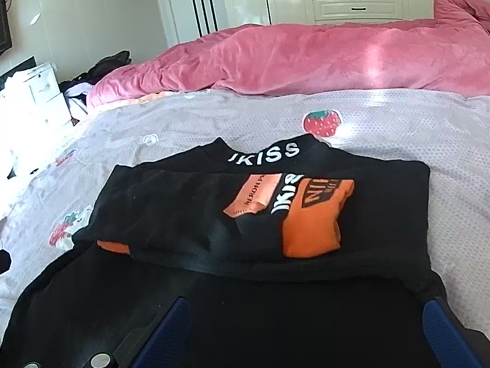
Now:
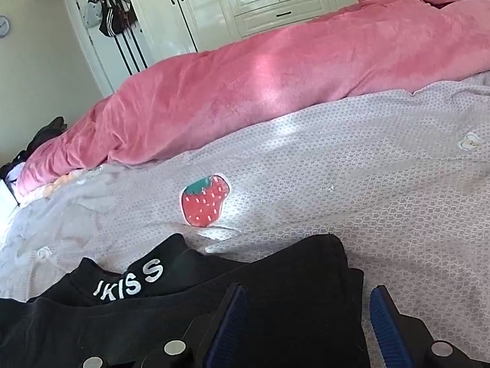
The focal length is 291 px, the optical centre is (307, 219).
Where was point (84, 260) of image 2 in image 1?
[217, 139]
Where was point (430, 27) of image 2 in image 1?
[488, 57]
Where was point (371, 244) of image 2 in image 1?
[431, 160]
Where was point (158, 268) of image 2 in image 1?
[296, 149]
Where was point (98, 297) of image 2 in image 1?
[233, 162]
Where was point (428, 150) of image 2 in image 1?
[470, 131]
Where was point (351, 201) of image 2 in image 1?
[424, 142]
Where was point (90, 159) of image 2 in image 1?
[192, 84]
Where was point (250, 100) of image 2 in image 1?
[358, 72]
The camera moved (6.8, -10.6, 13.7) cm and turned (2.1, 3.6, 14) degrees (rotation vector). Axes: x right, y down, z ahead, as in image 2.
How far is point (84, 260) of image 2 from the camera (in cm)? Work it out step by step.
Match in image 1: (217, 139)
Lens distortion: too large to triangulate
Estimated depth ≈ 24.1 cm
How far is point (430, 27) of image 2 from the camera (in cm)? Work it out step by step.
Match in image 1: (488, 57)
Lens distortion: too large to triangulate
Estimated depth ≈ 34.3 cm
